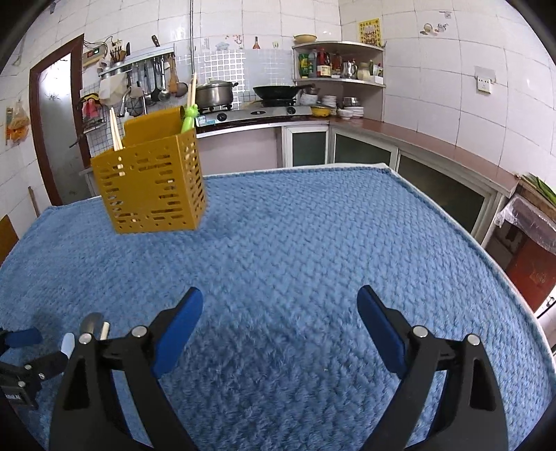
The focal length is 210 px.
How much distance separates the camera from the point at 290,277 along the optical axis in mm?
209

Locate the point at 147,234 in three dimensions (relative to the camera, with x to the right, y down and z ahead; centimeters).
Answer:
(-19.2, 0.9, 27.2)

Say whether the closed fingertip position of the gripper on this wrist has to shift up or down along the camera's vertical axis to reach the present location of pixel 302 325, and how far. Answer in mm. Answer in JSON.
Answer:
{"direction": "down", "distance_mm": 44}

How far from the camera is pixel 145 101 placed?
3.483 ft

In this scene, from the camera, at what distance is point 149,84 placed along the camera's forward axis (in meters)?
1.04

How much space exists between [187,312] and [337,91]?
83.04 inches

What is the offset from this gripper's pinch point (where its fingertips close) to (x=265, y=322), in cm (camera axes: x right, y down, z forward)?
(-1.2, 4.2, 3.7)

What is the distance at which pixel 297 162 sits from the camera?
1306 millimetres

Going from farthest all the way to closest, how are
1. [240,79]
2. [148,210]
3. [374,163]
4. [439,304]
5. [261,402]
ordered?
[240,79] > [374,163] > [148,210] > [439,304] > [261,402]

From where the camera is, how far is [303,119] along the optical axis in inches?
46.41

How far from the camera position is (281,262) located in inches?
8.89

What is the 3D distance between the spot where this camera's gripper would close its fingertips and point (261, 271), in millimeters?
89

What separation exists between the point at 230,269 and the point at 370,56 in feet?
6.20

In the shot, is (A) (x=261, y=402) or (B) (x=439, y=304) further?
(B) (x=439, y=304)

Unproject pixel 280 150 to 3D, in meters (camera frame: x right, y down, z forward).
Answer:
(0.013, -0.468, 1.231)

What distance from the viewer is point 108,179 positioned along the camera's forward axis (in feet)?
0.73

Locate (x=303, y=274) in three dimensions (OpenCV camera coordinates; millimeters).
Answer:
(25, 47, 211)

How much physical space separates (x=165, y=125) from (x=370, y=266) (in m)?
0.34

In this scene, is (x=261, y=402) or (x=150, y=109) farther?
(x=150, y=109)

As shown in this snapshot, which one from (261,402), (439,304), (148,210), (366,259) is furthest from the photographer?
(148,210)

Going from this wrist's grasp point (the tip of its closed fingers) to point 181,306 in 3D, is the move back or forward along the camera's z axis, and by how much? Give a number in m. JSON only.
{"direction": "back", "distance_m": 0.038}

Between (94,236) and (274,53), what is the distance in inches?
70.85

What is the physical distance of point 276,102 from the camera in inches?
47.63

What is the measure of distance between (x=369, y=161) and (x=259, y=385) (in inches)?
44.73

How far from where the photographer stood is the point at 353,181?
40.4 cm

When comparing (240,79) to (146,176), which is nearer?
(146,176)

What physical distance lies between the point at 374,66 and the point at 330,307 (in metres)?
1.77
